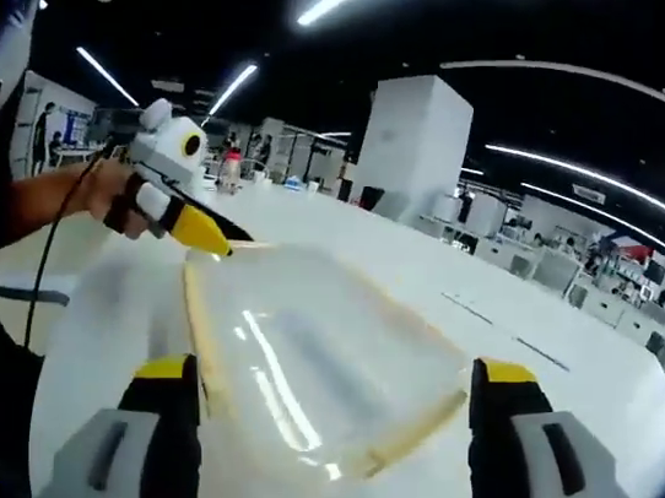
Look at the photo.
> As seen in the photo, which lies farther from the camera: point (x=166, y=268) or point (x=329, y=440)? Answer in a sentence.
As for point (x=166, y=268) and point (x=329, y=440), the farther away is point (x=166, y=268).
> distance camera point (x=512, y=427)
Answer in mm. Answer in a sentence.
In this image, the depth of point (x=512, y=427) is roughly 53 mm.
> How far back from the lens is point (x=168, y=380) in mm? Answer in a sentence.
Point (x=168, y=380) appears at a camera distance of 73 mm.
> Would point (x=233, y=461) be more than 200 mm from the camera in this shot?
No
